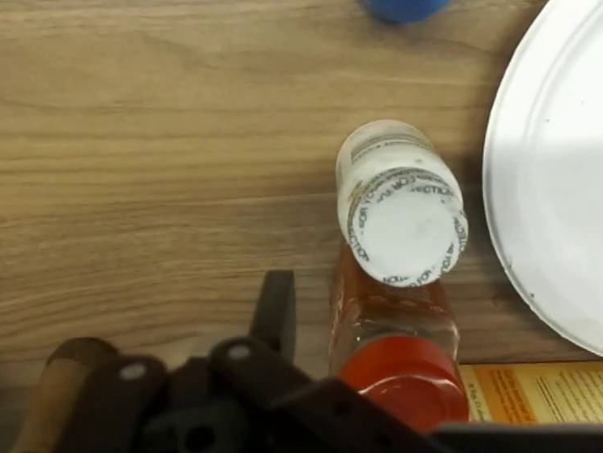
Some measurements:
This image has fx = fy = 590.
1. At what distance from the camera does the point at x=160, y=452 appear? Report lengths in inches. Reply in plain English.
The point at x=160, y=452 lies at roughly 4.3in from the camera.
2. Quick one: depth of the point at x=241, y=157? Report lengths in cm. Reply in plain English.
The point at x=241, y=157 has a depth from the camera of 27.5cm.
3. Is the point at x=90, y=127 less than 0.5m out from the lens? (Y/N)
Y
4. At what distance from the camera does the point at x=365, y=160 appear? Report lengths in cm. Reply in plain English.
From where the picture was taken, the point at x=365, y=160 is about 21.5cm away.
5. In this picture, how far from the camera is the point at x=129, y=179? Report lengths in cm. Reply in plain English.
The point at x=129, y=179 is at a depth of 28.1cm.
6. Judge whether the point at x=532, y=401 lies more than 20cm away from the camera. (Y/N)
Y
